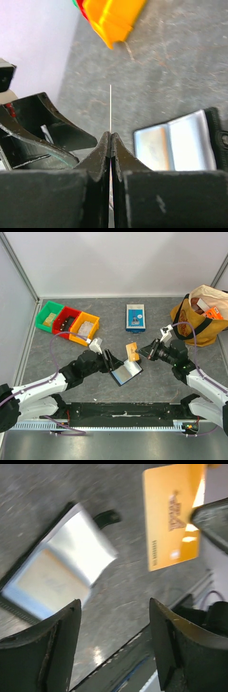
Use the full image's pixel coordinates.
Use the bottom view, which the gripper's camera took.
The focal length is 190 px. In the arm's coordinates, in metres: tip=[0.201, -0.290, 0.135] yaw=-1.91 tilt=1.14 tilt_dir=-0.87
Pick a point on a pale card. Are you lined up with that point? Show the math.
Pale card: at (49, 579)
Where the gripper would land if lowered vertically: (44, 599)
Gap right in the picture ≈ 0.006 m
Gap up in the picture ≈ 0.023 m
Picture right, in the arm's axes = (cos(yaw), sin(yaw)) = (cos(-1.91), sin(-1.91)) = (-0.333, -0.943)
Picture up, in the arm's axes = (-sin(yaw), cos(yaw)) = (0.943, -0.333)
Move = gap right * picture right + gap up * picture up = 0.006 * (-0.333, -0.943) + 0.023 * (0.943, -0.333) = (0.020, -0.013) m
Target = tip + move = (0.201, -0.290) + (0.020, -0.013) = (0.221, -0.303) m
Length of the move = sqrt(0.020^2 + (-0.013)^2) = 0.024 m
Lined up (within 0.02 m)? 0.024 >= 0.02, so no
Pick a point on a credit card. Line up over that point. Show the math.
Credit card: at (169, 513)
Where the gripper would land if lowered vertically: (44, 599)
Gap right in the picture ≈ 0.038 m
Gap up in the picture ≈ 0.077 m
Picture right, in the arm's axes = (cos(yaw), sin(yaw)) = (cos(-1.91), sin(-1.91)) = (-0.333, -0.943)
Picture up, in the arm's axes = (-sin(yaw), cos(yaw)) = (0.943, -0.333)
Move = gap right * picture right + gap up * picture up = 0.038 * (-0.333, -0.943) + 0.077 * (0.943, -0.333) = (0.060, -0.061) m
Target = tip + move = (0.201, -0.290) + (0.060, -0.061) = (0.261, -0.351) m
Length of the move = sqrt(0.060^2 + (-0.061)^2) = 0.086 m
Lined up to begin with (within 0.02 m)? 0.086 >= 0.02, so no
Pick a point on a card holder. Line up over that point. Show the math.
Card holder: at (58, 572)
Where the gripper would land if lowered vertically: (44, 599)
Gap right in the picture ≈ 0.017 m
Gap up in the picture ≈ 0.032 m
Picture right, in the arm's axes = (cos(yaw), sin(yaw)) = (cos(-1.91), sin(-1.91)) = (-0.333, -0.943)
Picture up, in the arm's axes = (-sin(yaw), cos(yaw)) = (0.943, -0.333)
Move = gap right * picture right + gap up * picture up = 0.017 * (-0.333, -0.943) + 0.032 * (0.943, -0.333) = (0.025, -0.027) m
Target = tip + move = (0.201, -0.290) + (0.025, -0.027) = (0.226, -0.317) m
Length of the move = sqrt(0.025^2 + (-0.027)^2) = 0.037 m
Lined up to begin with (within 0.02 m)? 0.037 >= 0.02, so no
